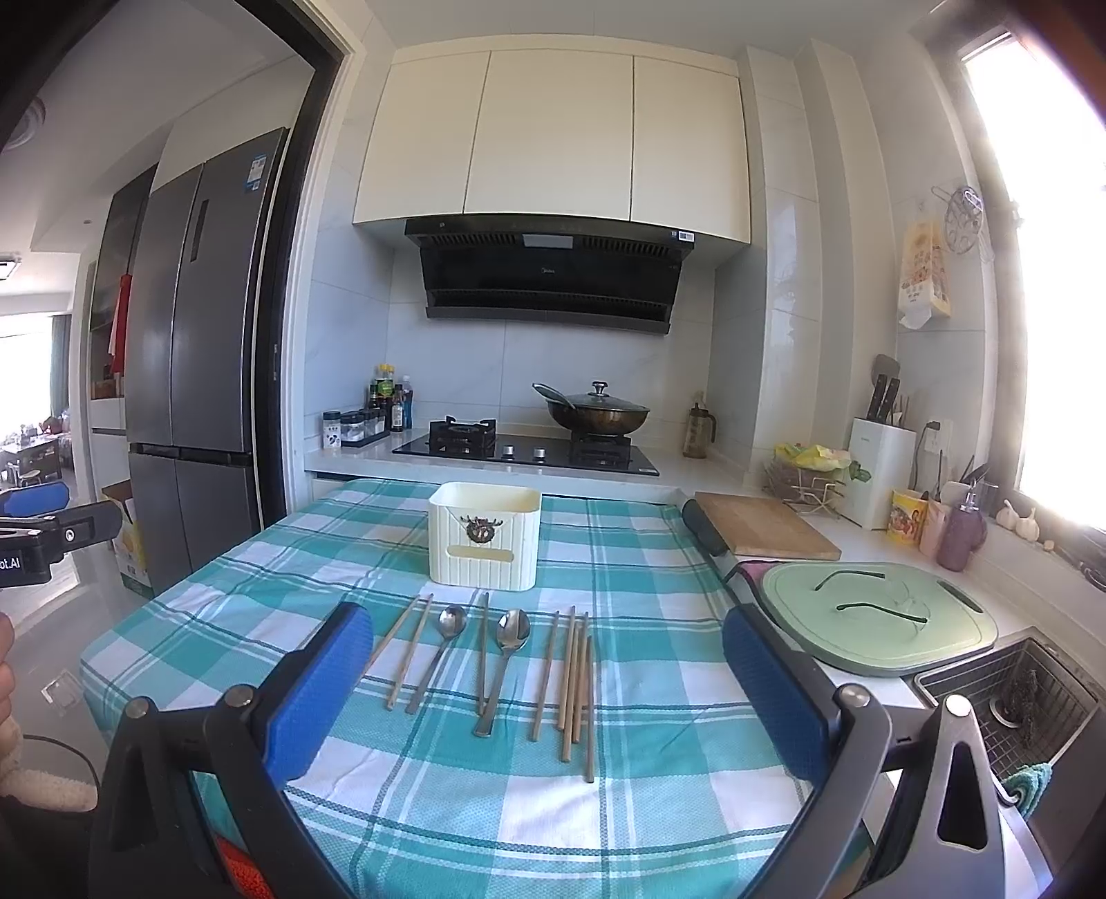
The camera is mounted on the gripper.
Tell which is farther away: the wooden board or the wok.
The wok.
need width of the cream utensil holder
15.6 cm.
